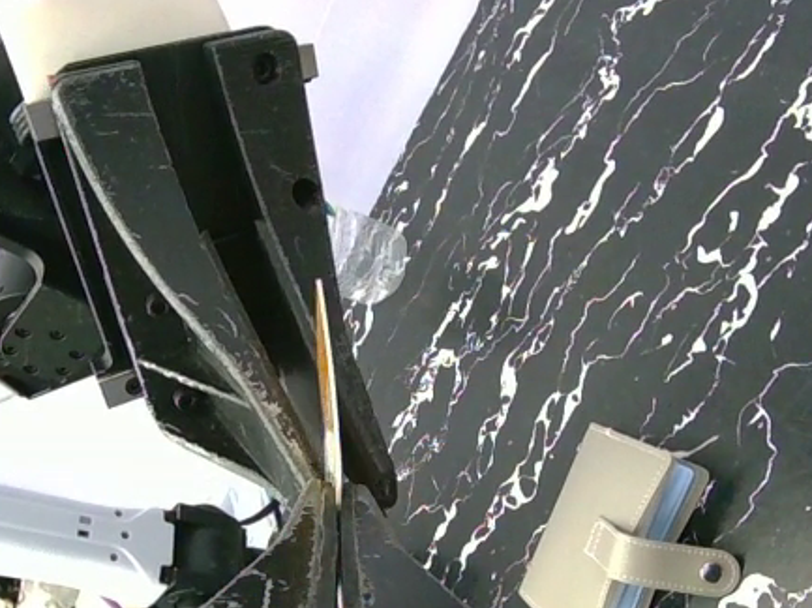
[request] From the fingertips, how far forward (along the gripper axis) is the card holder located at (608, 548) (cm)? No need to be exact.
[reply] 9 centimetres
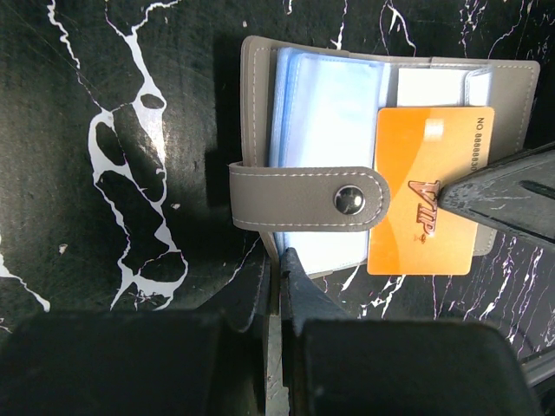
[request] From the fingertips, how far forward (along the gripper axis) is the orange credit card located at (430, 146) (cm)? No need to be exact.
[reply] 4 centimetres
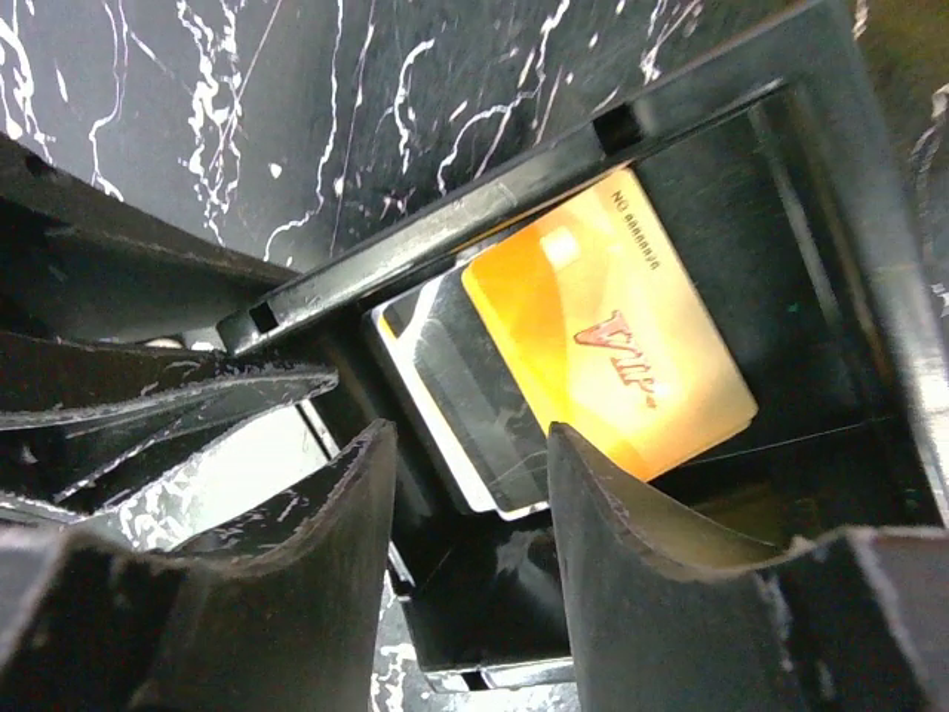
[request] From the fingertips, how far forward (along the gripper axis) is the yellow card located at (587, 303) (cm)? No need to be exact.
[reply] 4 centimetres
